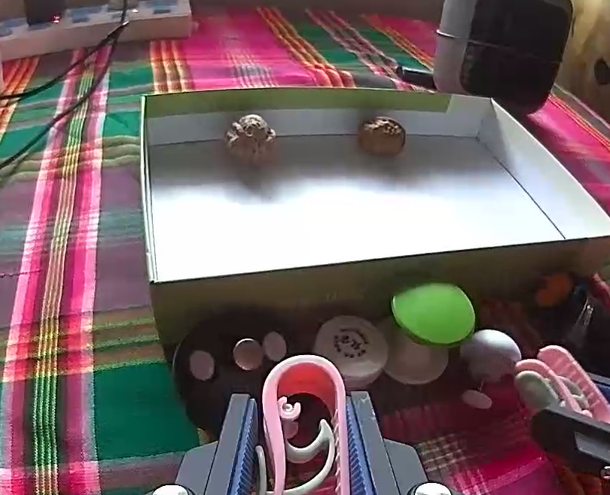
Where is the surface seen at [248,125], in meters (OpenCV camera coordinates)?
(-0.030, -0.066, 0.241)

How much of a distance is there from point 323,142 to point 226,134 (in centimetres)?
6.1

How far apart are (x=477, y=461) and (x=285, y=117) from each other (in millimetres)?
217

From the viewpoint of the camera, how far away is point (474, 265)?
18.6 cm

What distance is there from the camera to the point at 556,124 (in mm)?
403

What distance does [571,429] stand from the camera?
5.28 inches

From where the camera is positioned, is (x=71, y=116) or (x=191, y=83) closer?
(x=71, y=116)

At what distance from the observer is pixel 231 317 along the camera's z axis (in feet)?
0.518

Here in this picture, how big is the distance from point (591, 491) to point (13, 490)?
219mm

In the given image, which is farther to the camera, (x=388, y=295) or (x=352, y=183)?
(x=352, y=183)

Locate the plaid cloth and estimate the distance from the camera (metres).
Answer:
(35, 244), 0.199 metres

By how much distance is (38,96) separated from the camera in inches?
12.13

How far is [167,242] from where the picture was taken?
8.17 inches

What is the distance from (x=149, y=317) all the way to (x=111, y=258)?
40 millimetres

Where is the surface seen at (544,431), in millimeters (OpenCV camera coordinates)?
(88, 65, 144)

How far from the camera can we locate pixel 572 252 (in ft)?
0.675

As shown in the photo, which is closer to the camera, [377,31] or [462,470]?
[462,470]

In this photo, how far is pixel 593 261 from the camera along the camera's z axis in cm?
22.1
